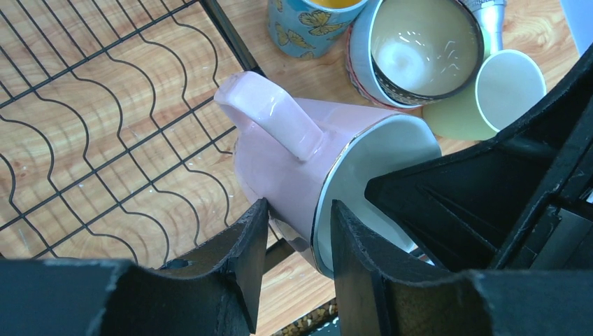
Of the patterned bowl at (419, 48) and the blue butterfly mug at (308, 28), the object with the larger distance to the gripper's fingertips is the patterned bowl.
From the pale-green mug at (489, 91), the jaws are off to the left as seen in the photo.
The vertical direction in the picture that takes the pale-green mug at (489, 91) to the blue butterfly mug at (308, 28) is up.
